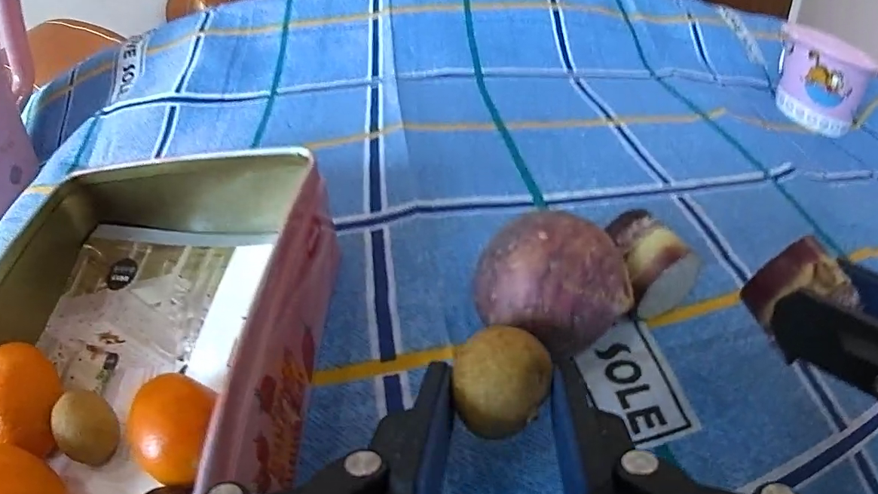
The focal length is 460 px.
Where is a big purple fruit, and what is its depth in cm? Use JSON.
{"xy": [551, 280], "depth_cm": 12.9}
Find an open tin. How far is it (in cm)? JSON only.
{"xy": [214, 189], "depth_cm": 16.9}
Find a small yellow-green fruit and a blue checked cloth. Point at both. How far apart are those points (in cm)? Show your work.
Small yellow-green fruit: pixel (502, 382), depth ≈ 10.5 cm
Blue checked cloth: pixel (591, 106), depth ≈ 30.9 cm
Gap across the image ≈ 15.0 cm
Depth gap = 30.9 − 10.5 = 20.4 cm
Distance = √(gap across the image² + depth gap²) = √(15.0² + 20.4²) = 25.3 cm
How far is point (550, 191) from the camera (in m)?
0.23
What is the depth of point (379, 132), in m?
0.26
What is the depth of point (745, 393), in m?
0.15
